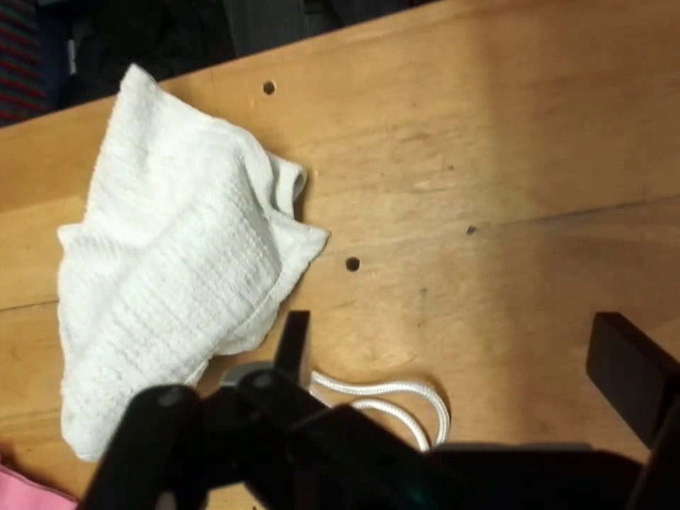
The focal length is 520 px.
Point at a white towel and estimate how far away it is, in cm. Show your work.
Pixel: (190, 250)
Edge pixels: (62, 434), (242, 130)
Span in the image = √((242 - 62)² + (434 - 130)²) = 353 px
True span ≈ 20.9 cm
Depth = focal length × true span / span in the image = 520 × 20.9 / 353 = 30.8 cm
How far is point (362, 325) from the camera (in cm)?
33.4
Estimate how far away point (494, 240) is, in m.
0.312
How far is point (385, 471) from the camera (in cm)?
8.1
